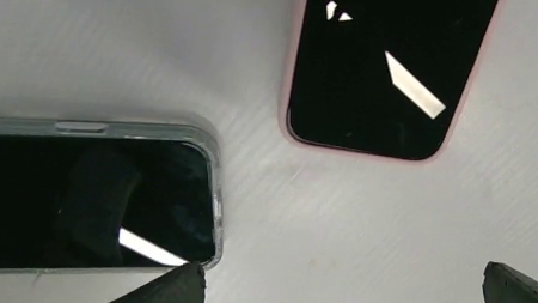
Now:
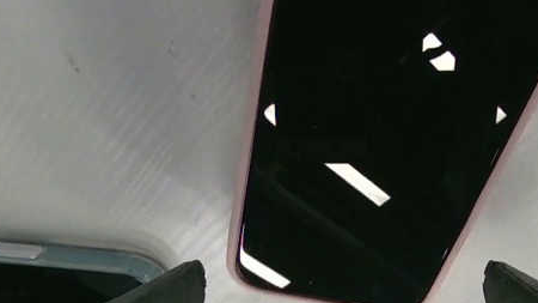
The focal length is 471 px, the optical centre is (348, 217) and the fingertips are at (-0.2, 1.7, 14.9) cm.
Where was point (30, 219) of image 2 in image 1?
[95, 96]
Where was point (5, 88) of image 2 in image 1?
out of view
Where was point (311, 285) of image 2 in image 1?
[349, 137]
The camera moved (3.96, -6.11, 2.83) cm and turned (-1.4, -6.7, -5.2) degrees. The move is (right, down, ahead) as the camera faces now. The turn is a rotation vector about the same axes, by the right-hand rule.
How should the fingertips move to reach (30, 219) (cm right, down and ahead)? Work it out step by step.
Same point in image 1: (95, 96)
Lens distortion: small
Corrected for the turn = (95, 96) rotated by (1.4, 6.7, 5.2) degrees = (172, 71)
Disparity in y = 71 - 219 = -148 px
Pixels from centre = 71 - 217 = -146 px
Depth = (focal length * move down - pixels from centre * move ahead) / disparity = (471 * (-6.11) - (-146) * 2.83) / (-148) = (-2877.81 - (-413.18)) / (-148) = -2464.63 / (-148) = 16.7 cm
Right of the camera = (x - centre x) * depth / focal length = (30 - 348) * 16.7 / 471 = -11.3 cm
Down from the camera = (y - centre y) * depth / focal length = (219 - 217) * 16.7 / 471 = 0.1 cm
From the fingertips = (right, down, depth) - fingertips = (-11.3, 0.1, 16.7) - (-0.2, 1.7, 14.9) = (-11.1, -1.6, 1.8) cm
Would closing now pinch that exact spot? no
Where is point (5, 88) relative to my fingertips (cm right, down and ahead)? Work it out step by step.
Same point in image 1: out of view, so can't triangulate
Depth ~ 13.6 cm
Right of the camera ~ -10.1 cm
Down from the camera ~ -3.8 cm
From the fingertips = (right, down, depth) - fingertips = (-10.1, -3.8, 13.6) - (-0.2, 1.7, 14.9) = (-9.9, -5.5, -1.3) cm
Would closing now pinch that exact spot? no
